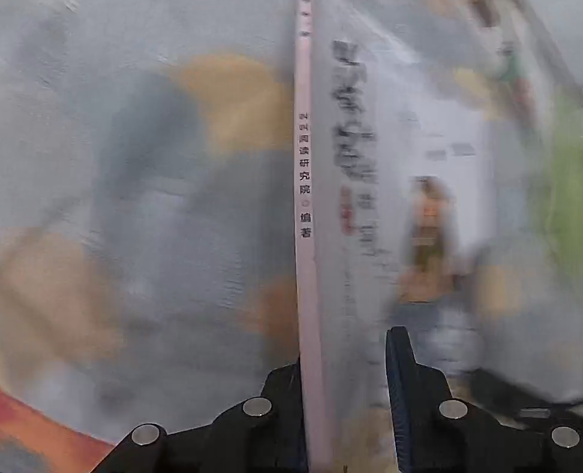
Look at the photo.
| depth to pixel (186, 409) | 11.0 cm. |
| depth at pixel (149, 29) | 11.8 cm. |
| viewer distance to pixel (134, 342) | 10.6 cm. |
